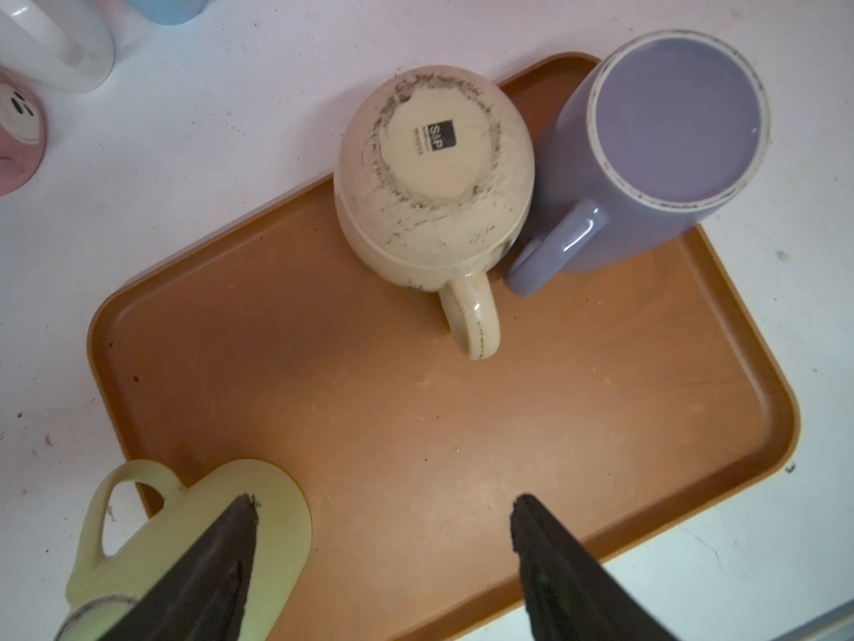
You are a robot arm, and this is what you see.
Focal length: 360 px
<question>Where would you grab the yellow-green mug at column 168, row 526, its right or left side, to pull it out toward the nearest side edge of the image?</question>
<answer>Left</answer>
<question>If a scanner swept across the photo starting from its left edge, which would it reach first, the yellow-green mug at column 168, row 526 or the lavender mug at column 673, row 122?</question>
<answer>The yellow-green mug</answer>
<question>Which way, left or right in the camera view, would the lavender mug at column 673, row 122 need to slide to close the horizontal gap with the cream mug at column 434, row 166?</question>
<answer>Left</answer>
